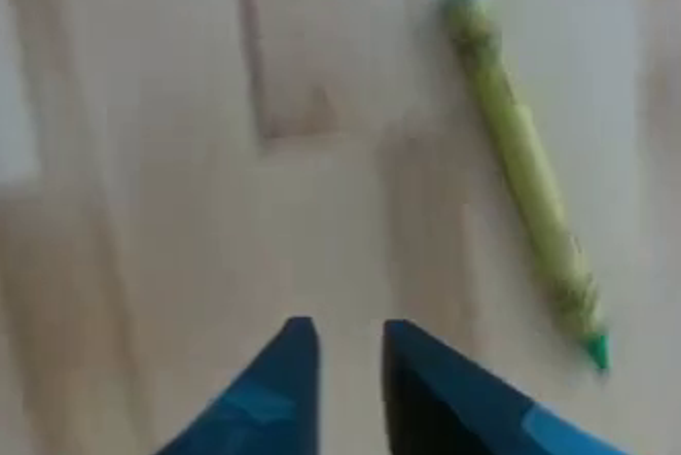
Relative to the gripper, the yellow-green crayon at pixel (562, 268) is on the right.
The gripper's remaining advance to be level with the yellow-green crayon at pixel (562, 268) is 0.048m.
